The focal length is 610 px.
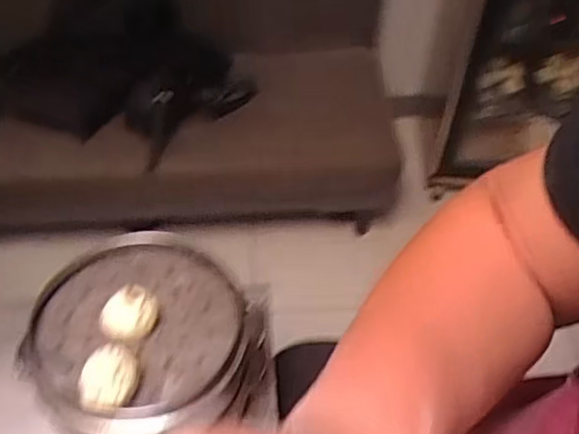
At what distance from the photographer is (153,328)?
53.5 centimetres

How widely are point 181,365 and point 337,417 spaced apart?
0.263m

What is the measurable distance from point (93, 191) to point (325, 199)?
0.607 meters

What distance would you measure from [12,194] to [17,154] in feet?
0.436

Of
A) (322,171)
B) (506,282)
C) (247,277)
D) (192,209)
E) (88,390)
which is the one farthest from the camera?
(247,277)

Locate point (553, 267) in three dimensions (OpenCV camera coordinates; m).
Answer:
(0.134, 0.026, 0.317)

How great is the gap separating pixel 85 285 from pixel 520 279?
15.47 inches

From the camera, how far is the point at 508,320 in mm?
321

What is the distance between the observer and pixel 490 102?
1.745m

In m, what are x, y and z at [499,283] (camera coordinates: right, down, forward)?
(0.108, 0.035, 0.320)

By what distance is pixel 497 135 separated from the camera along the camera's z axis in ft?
6.085

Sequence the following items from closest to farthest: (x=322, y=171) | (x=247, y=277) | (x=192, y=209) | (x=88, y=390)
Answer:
1. (x=88, y=390)
2. (x=322, y=171)
3. (x=192, y=209)
4. (x=247, y=277)

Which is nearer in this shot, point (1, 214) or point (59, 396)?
point (59, 396)

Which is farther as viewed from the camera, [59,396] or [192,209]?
[192,209]

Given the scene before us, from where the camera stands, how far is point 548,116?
5.833 feet

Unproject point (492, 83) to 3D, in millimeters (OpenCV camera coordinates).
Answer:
(548, -361, 1698)

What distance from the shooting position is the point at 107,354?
0.478 m

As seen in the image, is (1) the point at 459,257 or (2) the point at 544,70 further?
(2) the point at 544,70

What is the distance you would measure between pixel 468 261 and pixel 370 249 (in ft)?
5.236

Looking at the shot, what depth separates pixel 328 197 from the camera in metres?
1.616

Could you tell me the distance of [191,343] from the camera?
52.0 cm

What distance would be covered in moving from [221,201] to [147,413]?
118.8 cm

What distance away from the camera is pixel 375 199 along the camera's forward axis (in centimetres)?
164.1
